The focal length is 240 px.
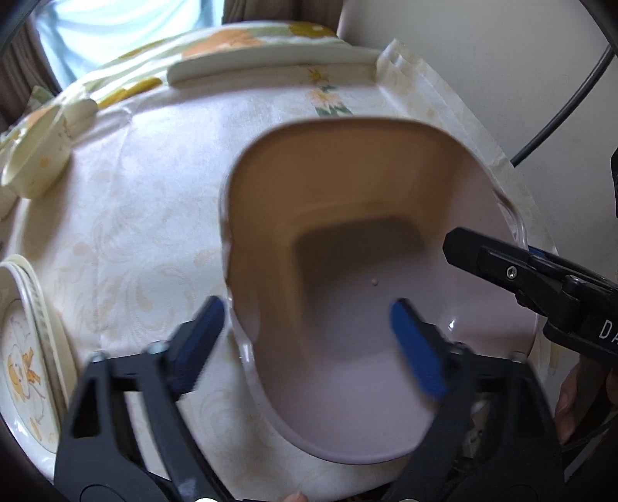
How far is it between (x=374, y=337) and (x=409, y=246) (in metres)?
0.059

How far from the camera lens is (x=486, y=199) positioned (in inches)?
4.09

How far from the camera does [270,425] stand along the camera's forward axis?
0.089 meters

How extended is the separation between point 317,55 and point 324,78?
1.29 inches

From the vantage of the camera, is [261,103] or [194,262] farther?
[261,103]

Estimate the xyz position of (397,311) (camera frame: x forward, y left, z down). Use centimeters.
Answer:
(10.1, -4.0, 3.4)

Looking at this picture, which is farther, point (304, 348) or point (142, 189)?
point (142, 189)

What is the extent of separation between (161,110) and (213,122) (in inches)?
2.59

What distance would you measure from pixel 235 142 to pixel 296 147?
0.081m

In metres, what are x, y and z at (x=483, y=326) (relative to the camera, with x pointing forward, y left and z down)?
(0.105, -0.102, 0.053)

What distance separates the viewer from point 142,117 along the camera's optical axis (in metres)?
0.161

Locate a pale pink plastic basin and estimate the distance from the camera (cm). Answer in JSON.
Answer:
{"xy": [348, 247], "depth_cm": 13.3}

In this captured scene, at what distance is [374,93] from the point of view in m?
0.209

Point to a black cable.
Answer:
(560, 112)

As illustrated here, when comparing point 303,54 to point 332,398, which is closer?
point 332,398

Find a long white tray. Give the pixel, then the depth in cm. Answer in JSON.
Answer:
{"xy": [270, 64], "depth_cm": 19.8}

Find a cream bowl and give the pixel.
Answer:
(35, 162)

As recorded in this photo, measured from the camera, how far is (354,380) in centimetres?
10.3

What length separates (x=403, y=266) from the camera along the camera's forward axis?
132 mm

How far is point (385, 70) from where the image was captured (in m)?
0.206

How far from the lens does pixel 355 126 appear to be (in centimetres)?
10.2
